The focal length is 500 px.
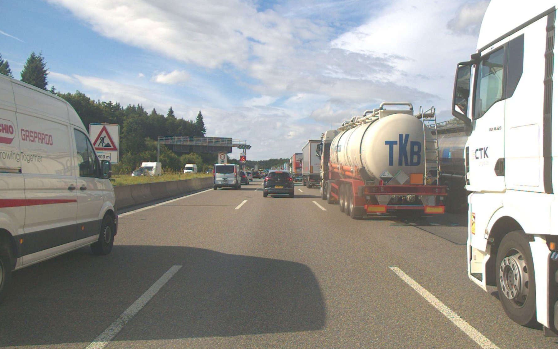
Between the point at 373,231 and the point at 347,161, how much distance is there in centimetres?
662

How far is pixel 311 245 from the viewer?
33.9ft

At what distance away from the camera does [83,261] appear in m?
8.33

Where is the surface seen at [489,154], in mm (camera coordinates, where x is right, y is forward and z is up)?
(2486, 5863, 219)

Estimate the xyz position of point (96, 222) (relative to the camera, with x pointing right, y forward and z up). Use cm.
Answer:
(-305, 848, -76)

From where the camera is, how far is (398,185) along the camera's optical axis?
14222mm

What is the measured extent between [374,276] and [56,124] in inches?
197

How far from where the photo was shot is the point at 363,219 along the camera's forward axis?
16.0 meters

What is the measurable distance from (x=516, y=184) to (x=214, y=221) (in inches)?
431

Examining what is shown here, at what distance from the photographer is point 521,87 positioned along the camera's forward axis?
517cm

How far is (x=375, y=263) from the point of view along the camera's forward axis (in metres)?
8.35

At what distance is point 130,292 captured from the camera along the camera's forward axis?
6.39m

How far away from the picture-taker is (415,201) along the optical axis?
16.3m

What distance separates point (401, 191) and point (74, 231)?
31.3 ft

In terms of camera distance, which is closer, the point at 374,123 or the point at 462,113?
the point at 462,113

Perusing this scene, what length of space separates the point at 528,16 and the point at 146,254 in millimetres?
7107

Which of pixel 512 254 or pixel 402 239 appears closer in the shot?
pixel 512 254

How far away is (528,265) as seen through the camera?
506cm

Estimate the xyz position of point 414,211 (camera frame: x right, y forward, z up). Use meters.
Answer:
(4.59, 16.86, -1.20)

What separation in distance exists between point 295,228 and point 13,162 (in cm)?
851

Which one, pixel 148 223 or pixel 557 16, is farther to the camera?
pixel 148 223

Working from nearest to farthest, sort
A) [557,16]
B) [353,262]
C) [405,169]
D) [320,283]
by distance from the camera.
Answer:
[557,16] → [320,283] → [353,262] → [405,169]

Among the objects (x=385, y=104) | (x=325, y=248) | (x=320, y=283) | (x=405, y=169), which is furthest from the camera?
(x=385, y=104)
